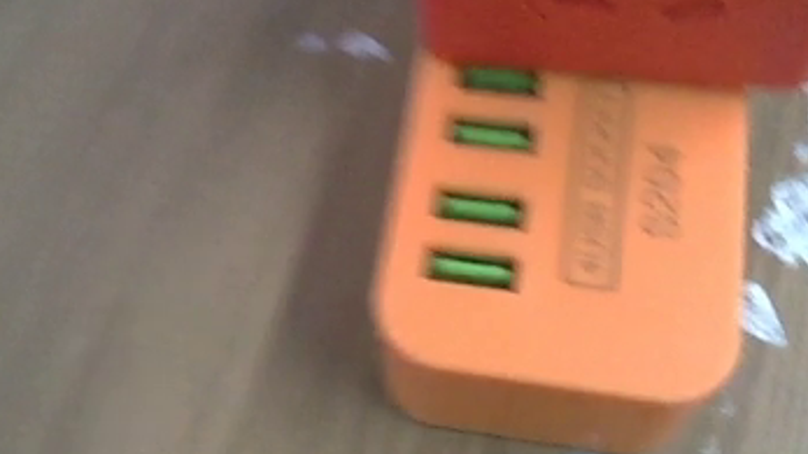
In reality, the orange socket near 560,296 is 4.8 centimeters wide.
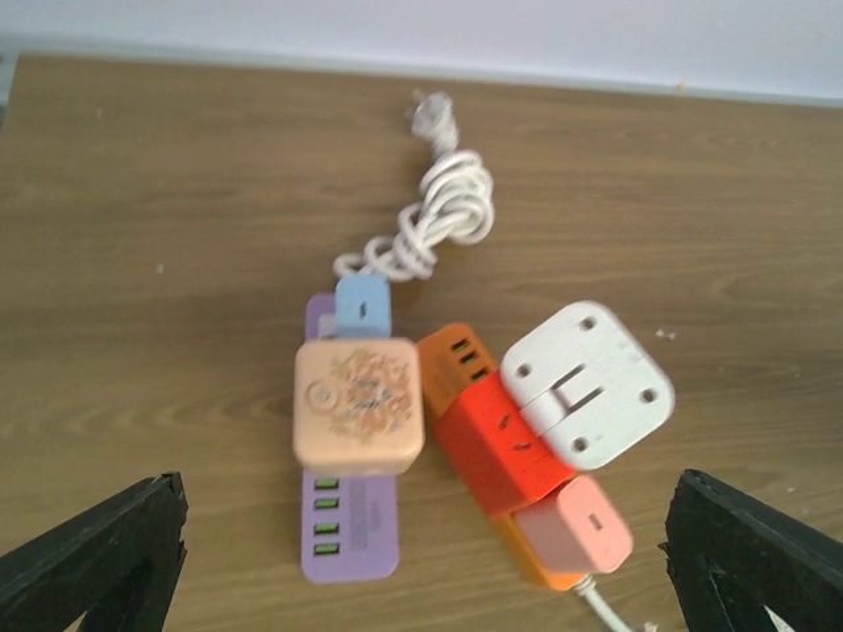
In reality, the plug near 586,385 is 5.9 centimeters wide.
